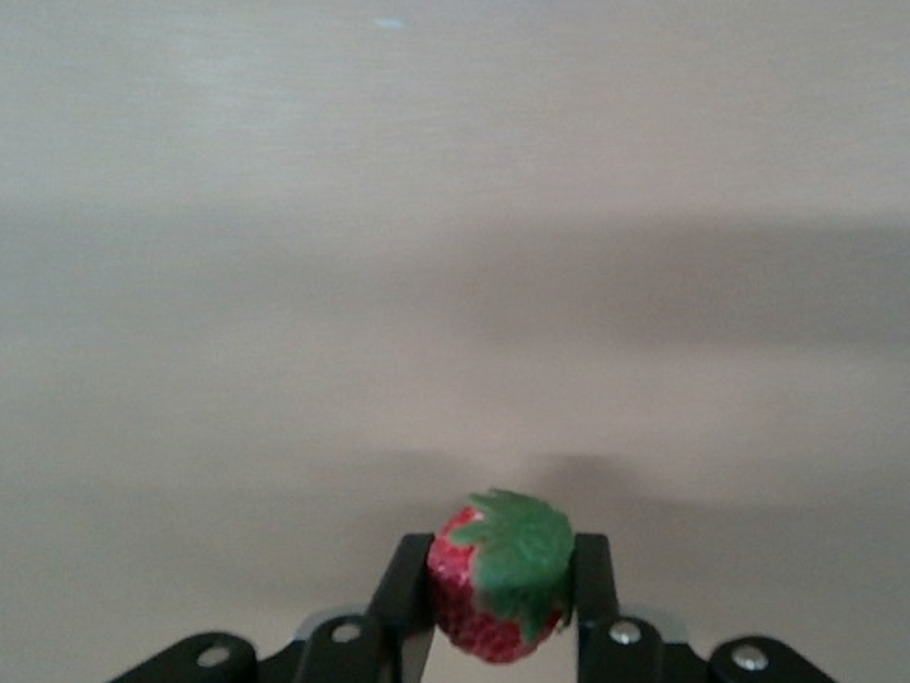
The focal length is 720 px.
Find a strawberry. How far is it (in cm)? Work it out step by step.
Location: (499, 562)
Edges: (494, 663), (503, 492)
Size in the image = √((503 - 494)² + (663 - 492)²) = 171 px
Physical size ≈ 3.3 cm
Distance = focal length × physical size / size in the image = 720 × 3.3 / 171 = 13.9 cm
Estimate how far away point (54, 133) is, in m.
0.169
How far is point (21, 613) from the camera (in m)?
0.197
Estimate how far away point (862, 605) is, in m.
0.186
